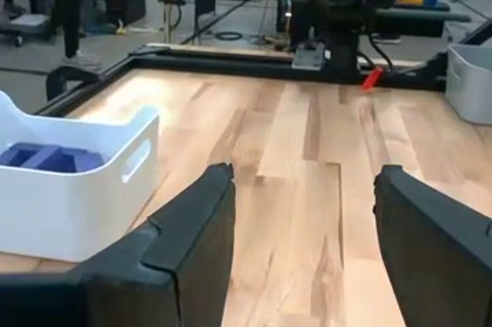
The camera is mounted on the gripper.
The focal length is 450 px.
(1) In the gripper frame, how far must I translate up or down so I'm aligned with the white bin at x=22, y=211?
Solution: Down by 12.2 centimetres
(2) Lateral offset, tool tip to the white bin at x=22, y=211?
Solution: Left by 18.3 centimetres
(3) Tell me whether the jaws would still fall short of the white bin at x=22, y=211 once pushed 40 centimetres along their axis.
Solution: Nope
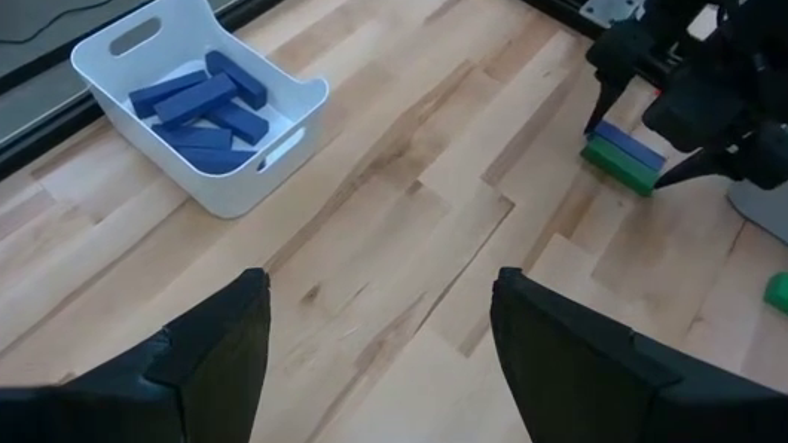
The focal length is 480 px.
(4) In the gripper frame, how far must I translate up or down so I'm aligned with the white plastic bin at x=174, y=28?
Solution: Up by 5.8 centimetres
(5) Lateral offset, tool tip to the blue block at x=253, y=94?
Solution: Left by 9.4 centimetres
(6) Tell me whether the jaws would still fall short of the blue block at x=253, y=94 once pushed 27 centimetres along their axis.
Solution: Yep
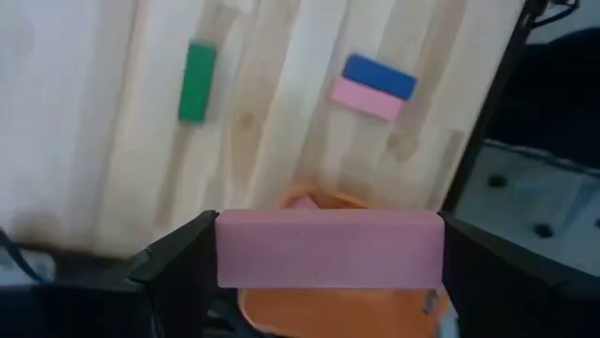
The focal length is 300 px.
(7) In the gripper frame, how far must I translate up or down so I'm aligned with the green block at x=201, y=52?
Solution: Up by 6.4 centimetres
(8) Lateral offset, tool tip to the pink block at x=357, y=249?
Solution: Right by 0.8 centimetres
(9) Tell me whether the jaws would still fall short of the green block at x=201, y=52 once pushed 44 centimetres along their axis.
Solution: Nope
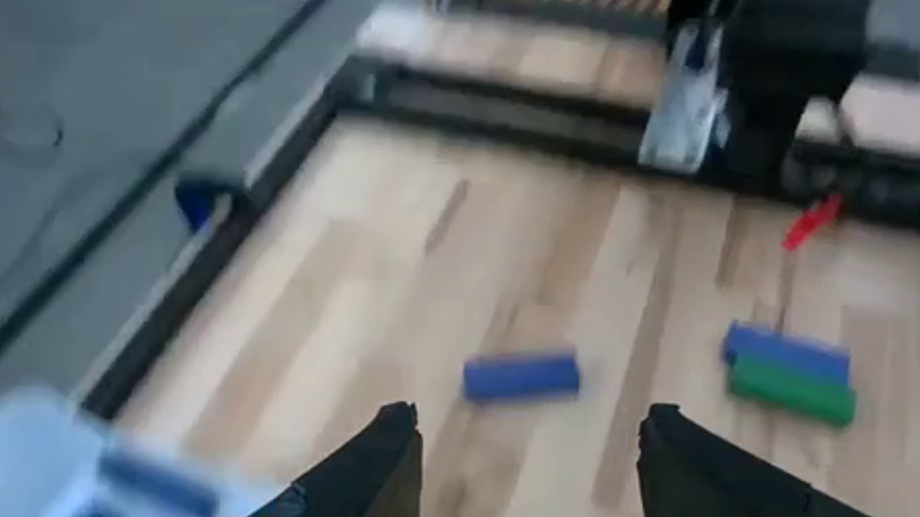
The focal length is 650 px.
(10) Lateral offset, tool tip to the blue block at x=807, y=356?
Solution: Right by 20.5 centimetres
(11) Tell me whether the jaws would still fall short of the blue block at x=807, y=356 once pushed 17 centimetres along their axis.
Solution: Yep
